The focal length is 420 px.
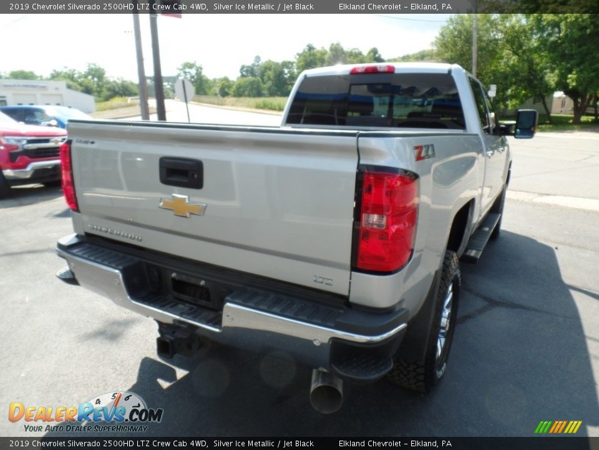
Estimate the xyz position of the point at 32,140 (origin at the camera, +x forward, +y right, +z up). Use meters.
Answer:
(8.59, -5.39, 1.71)

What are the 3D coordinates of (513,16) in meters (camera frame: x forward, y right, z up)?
(36.59, 18.47, 17.93)

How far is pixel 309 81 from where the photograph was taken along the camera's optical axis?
443 centimetres

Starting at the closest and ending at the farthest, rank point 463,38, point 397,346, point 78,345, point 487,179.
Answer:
point 397,346 → point 78,345 → point 487,179 → point 463,38

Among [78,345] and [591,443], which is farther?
[78,345]

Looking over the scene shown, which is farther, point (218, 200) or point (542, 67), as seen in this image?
point (542, 67)

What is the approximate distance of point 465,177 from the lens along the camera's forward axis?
9.24ft

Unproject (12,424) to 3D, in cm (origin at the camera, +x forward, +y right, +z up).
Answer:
(247, -167, -115)

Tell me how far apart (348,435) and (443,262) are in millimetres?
1148

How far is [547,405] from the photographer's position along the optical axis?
2.62 metres

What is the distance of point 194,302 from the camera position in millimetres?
2467

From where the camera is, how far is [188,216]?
7.64ft

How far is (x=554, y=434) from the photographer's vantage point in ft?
7.89

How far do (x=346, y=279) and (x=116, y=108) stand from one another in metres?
69.6

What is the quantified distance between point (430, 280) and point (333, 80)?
2592mm

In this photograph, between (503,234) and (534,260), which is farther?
(503,234)

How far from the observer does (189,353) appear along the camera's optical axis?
7.76 ft

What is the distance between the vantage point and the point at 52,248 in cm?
551

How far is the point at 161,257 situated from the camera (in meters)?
2.57

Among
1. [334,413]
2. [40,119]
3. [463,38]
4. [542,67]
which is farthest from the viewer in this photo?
[463,38]

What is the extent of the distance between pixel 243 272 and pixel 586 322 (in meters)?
3.15

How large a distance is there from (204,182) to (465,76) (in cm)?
278

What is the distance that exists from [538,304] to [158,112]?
12630 millimetres
